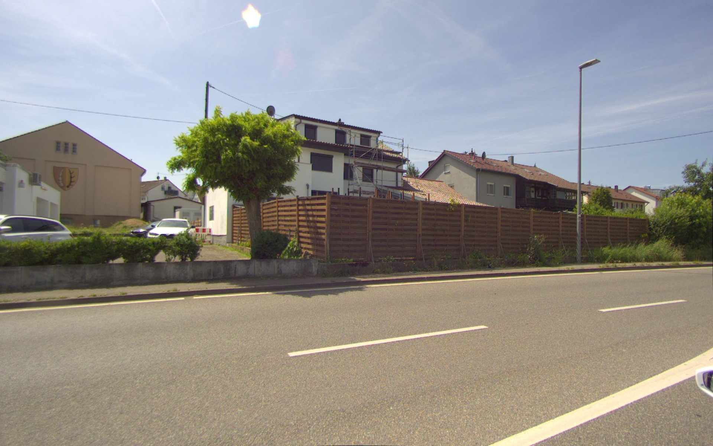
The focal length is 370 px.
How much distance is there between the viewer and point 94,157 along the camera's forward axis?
4520cm

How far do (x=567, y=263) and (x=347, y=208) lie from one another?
8890mm

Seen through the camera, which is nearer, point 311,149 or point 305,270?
point 305,270

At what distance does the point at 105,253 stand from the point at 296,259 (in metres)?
4.27

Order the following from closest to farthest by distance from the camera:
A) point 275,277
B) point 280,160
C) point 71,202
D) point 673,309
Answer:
point 673,309
point 275,277
point 280,160
point 71,202

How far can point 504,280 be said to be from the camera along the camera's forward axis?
9.97m

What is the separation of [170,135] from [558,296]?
10018mm

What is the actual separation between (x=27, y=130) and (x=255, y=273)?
4888 centimetres

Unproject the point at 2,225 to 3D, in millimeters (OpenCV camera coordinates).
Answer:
(-9047, -12, 9280)

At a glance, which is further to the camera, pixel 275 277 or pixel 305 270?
pixel 305 270

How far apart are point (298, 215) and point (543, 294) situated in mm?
7149

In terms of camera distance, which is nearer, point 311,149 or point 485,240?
point 485,240

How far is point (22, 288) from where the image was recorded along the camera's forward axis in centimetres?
724

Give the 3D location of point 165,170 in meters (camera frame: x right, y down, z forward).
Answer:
(-4.77, -1.31, 8.97)

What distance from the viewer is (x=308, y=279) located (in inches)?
350

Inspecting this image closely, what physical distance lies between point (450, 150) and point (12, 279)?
131ft

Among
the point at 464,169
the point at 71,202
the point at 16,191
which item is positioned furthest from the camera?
the point at 71,202

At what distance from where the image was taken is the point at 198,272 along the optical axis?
345 inches

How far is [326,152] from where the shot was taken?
2573 centimetres

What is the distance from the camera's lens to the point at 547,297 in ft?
25.4

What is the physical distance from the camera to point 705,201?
68.6ft

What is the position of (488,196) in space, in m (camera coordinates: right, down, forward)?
(14.12, -3.08, 39.93)

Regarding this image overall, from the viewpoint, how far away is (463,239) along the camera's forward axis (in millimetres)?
12799
